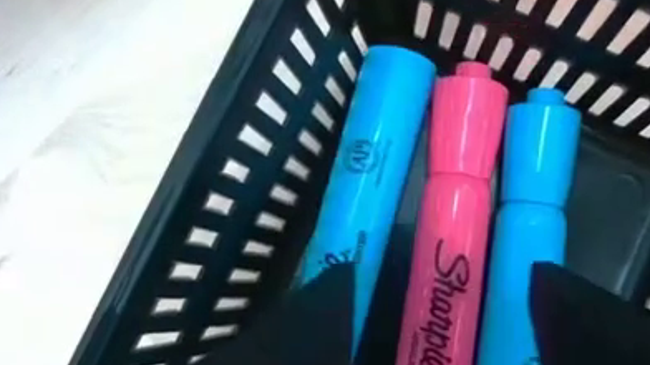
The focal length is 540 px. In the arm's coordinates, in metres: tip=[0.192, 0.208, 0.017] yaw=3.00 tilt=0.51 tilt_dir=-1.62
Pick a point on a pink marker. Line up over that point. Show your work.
Pink marker: pixel (445, 291)
Where the gripper would land: (447, 289)
Offset right in the image ≈ 0.000 m
Offset up in the image ≈ 0.000 m
Image right, in the arm's axes = (cos(yaw), sin(yaw)) = (cos(3.00), sin(3.00)) = (-0.990, 0.141)
Image up, in the arm's axes = (-sin(yaw), cos(yaw)) = (-0.141, -0.990)
Move = offset right × image right + offset up × image up = 0.000 × (-0.990, 0.141) + 0.000 × (-0.141, -0.990) = (0.000, 0.000) m
Target = tip + move = (0.192, 0.208) + (0.000, 0.000) = (0.192, 0.208) m
Length of the move = √(0.000² + 0.000²) = 0.000 m
Lined up before moving (within 0.02 m)? 0.000 < 0.02, so yes
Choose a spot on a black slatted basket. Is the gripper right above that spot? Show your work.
Black slatted basket: pixel (247, 175)
Where the gripper would land: (447, 289)
Offset right in the image ≈ -0.040 m
Offset up in the image ≈ 0.023 m
Image right, in the arm's axes = (cos(yaw), sin(yaw)) = (cos(3.00), sin(3.00)) = (-0.990, 0.141)
Image up, in the arm's axes = (-sin(yaw), cos(yaw)) = (-0.141, -0.990)
Move = offset right × image right + offset up × image up = -0.040 × (-0.990, 0.141) + 0.023 × (-0.141, -0.990) = (0.036, -0.028) m
Target = tip + move = (0.192, 0.208) + (0.036, -0.028) = (0.228, 0.180) m
Length of the move = √(0.036² + (-0.028)²) = 0.046 m
Lined up (within 0.02 m)? 0.046 ≥ 0.02, so no
